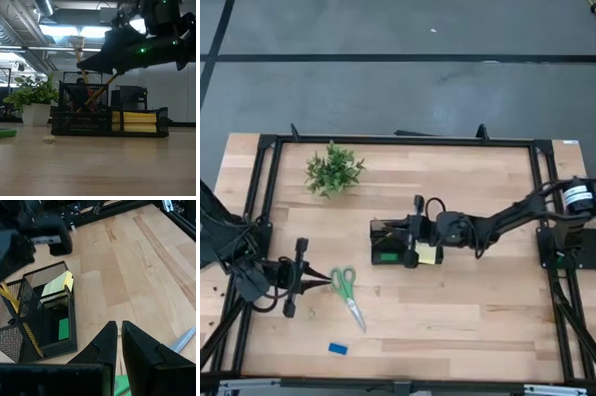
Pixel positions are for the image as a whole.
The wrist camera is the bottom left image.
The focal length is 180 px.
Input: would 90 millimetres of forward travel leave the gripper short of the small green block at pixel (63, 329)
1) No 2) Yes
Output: 2)
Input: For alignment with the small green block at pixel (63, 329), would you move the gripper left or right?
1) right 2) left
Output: 2)
